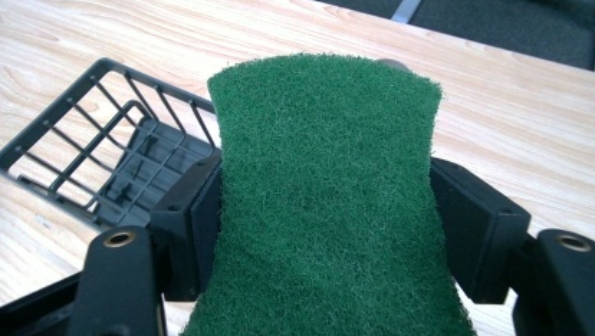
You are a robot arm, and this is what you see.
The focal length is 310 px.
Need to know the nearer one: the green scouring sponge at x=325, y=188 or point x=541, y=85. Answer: the green scouring sponge at x=325, y=188
